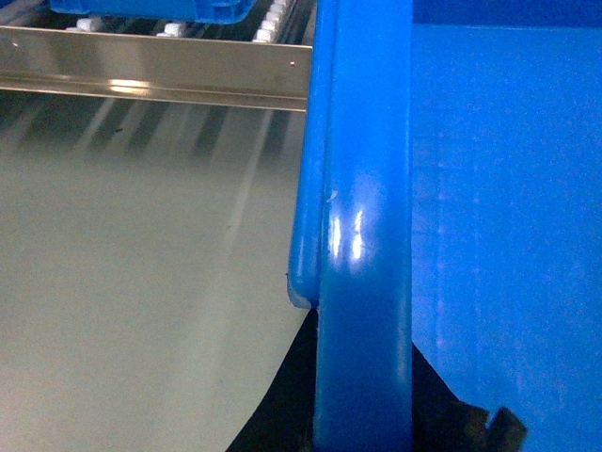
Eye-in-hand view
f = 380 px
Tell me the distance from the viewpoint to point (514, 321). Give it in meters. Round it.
0.21 meters.
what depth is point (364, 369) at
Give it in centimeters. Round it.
6 centimeters.
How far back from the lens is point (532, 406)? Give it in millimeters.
198 millimeters.
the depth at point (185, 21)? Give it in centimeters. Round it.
62 centimeters.
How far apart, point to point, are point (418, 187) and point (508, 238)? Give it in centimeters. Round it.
6 centimeters.
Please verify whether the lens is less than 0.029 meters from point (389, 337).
No.
